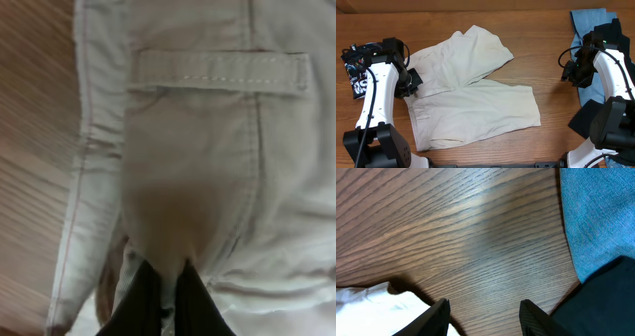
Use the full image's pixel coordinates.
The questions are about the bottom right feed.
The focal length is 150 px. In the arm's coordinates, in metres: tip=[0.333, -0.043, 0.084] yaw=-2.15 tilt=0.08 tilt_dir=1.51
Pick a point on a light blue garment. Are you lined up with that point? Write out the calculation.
Light blue garment: pixel (597, 214)
Spot straight below the gripper: (490, 245)
Gap right in the image ≈ 0.098 m
Gap up in the image ≈ 0.042 m
Image right, in the arm's axes = (cos(yaw), sin(yaw)) = (cos(-2.15), sin(-2.15)) = (-0.547, -0.837)
Image up, in the arm's axes = (-sin(yaw), cos(yaw)) = (0.837, -0.547)
Move = gap right × image right + gap up × image up = 0.098 × (-0.547, -0.837) + 0.042 × (0.837, -0.547) = (-0.018, -0.105) m
Goal = tip + move = (0.333, -0.043) + (-0.018, -0.105) = (0.315, -0.148) m
Length of the move = √((-0.018)² + (-0.105)²) = 0.107 m
Lined up (within 0.02 m)? 0.107 ≥ 0.02, so no
